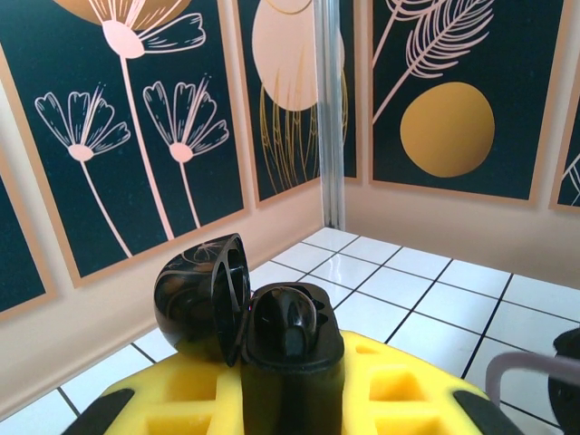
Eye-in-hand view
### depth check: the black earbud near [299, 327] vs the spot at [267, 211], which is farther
spot at [267, 211]

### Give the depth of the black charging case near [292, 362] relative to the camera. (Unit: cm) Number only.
6.2

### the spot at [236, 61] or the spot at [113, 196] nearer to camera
spot at [113, 196]

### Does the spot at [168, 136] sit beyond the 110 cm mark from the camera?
no

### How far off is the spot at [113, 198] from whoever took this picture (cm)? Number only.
50.3

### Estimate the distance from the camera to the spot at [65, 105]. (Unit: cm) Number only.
43.7

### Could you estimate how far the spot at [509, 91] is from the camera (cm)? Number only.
59.9

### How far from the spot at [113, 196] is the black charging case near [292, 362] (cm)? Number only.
50.8

